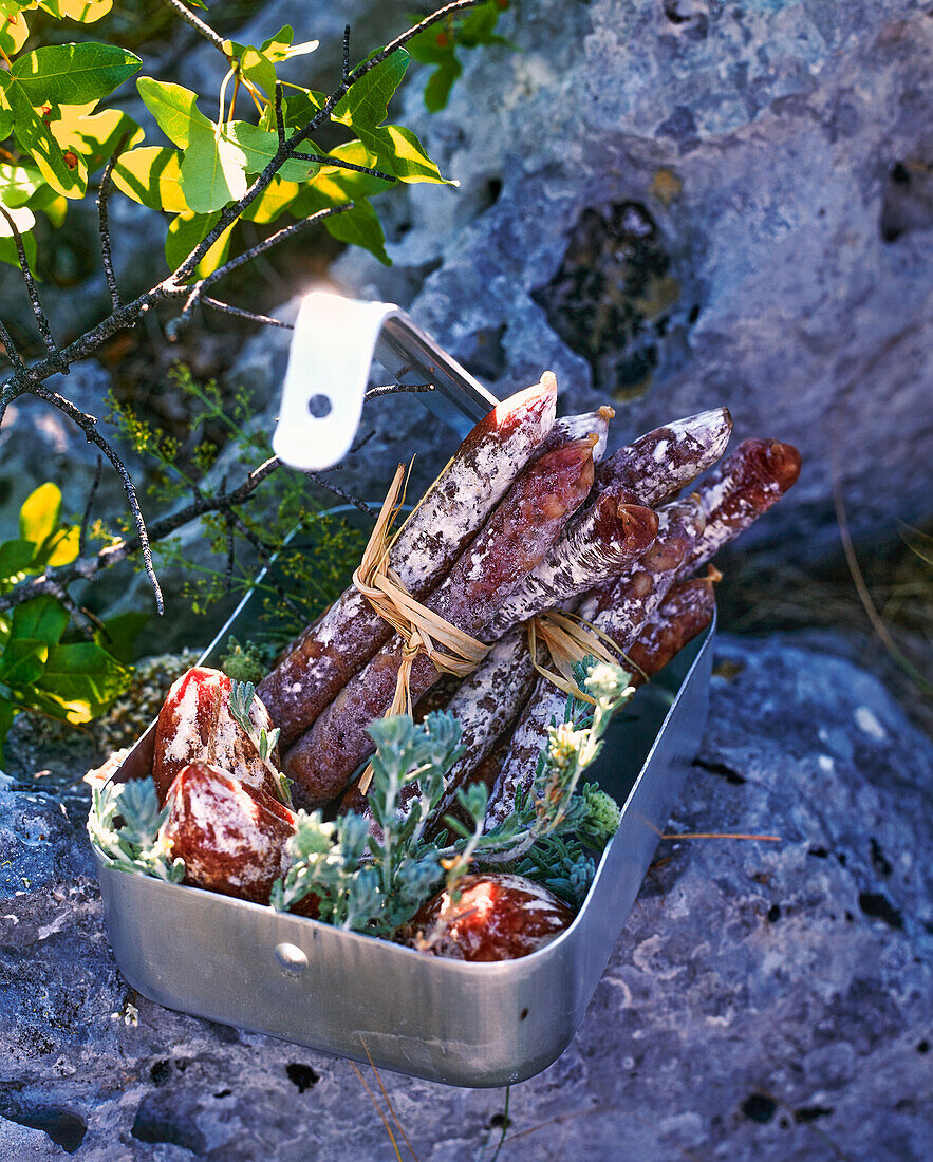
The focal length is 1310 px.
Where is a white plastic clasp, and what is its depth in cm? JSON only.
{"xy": [325, 379], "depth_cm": 31.9}
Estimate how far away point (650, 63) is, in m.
0.464
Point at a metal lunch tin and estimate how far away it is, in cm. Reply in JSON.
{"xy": [386, 973], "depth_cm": 32.5}
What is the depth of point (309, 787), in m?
0.398
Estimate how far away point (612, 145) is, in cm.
47.5
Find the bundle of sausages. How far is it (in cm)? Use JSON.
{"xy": [485, 587], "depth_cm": 37.5}
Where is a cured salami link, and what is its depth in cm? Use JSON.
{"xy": [452, 603], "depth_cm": 37.8}
